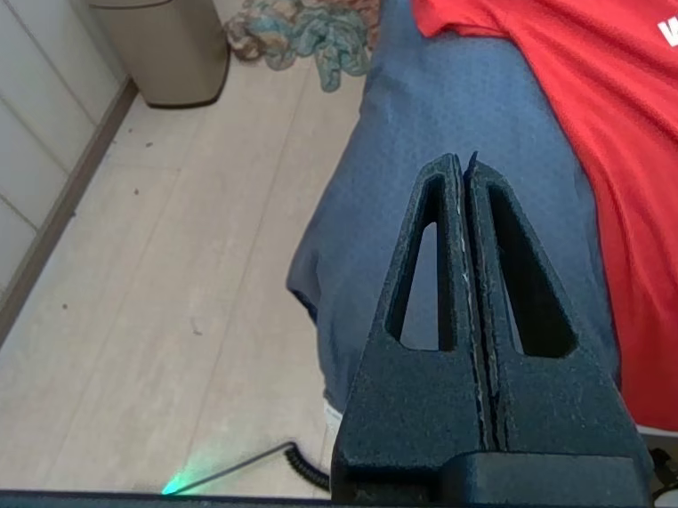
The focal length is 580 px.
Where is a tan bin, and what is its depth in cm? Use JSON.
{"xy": [156, 22], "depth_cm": 111.0}
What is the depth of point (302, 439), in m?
0.904
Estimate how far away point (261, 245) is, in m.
1.120
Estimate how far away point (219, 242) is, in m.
1.128
